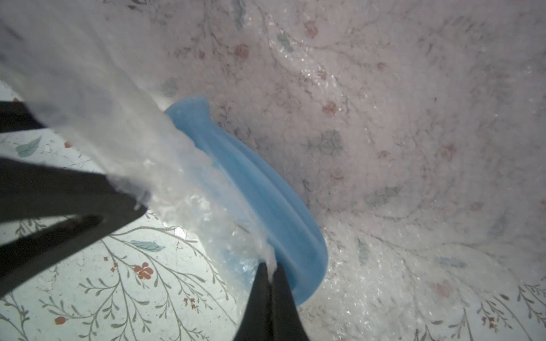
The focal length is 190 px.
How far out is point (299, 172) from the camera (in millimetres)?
152

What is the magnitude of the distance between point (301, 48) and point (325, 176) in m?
0.094

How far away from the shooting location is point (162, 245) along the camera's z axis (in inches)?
6.36

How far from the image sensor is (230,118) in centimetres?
15.0

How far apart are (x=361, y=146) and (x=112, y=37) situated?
0.687 feet

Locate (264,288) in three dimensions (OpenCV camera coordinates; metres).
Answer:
(-0.003, 0.045, 0.075)

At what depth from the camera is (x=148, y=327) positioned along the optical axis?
0.169 meters

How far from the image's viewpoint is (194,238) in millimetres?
160

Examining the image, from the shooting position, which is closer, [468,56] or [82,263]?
[468,56]

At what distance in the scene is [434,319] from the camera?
162 millimetres

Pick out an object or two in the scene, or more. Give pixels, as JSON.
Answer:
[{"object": "clear bubble wrap sheet", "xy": [384, 118]}]

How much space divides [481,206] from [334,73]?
0.503 ft

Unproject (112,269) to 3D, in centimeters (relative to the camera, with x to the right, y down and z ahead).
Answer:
(-13.8, 8.3, 16.5)

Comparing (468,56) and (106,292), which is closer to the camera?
(468,56)

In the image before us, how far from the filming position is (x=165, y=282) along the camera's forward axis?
165 millimetres

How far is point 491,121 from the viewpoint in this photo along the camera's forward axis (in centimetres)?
14.5

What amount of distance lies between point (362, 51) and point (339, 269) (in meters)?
0.162
